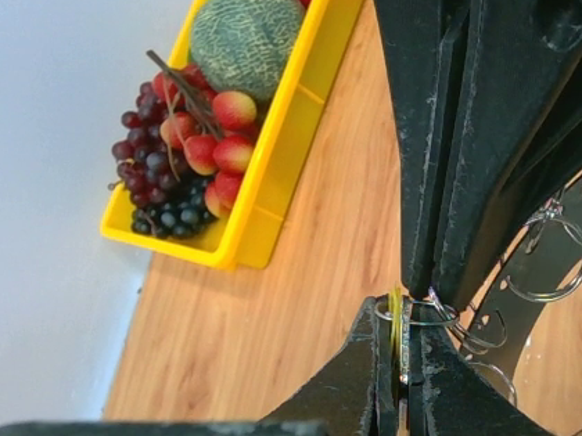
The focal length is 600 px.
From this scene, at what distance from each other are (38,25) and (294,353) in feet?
1.52

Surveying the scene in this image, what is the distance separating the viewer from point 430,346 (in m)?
0.11

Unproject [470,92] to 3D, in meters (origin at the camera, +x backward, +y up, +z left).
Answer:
(-0.098, 0.021, -0.030)

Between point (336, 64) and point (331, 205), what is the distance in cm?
15.4

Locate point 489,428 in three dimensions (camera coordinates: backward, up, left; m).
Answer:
(-0.071, -0.027, -0.025)

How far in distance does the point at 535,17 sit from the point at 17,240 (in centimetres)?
68.5

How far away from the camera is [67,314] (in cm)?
71.6

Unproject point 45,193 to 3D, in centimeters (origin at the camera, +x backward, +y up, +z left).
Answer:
(-70.8, 2.6, 25.9)

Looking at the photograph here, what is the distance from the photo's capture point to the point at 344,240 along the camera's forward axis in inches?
20.79

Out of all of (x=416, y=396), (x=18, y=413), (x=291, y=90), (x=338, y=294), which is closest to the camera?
(x=416, y=396)

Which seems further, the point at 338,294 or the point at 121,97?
the point at 121,97

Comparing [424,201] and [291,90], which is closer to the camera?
[424,201]

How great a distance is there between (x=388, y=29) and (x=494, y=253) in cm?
5.5

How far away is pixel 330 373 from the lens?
9.6 cm

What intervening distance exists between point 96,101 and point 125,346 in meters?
0.28

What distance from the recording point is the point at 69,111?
2.393ft

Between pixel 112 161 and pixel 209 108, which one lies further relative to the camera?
pixel 112 161

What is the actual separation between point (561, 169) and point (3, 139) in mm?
664

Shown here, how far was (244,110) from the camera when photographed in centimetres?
58.4

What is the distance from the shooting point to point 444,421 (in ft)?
0.24

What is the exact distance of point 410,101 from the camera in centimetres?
11.0

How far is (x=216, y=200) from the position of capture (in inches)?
24.77

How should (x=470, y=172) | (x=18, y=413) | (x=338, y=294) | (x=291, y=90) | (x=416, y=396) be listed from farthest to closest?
(x=18, y=413), (x=291, y=90), (x=338, y=294), (x=470, y=172), (x=416, y=396)
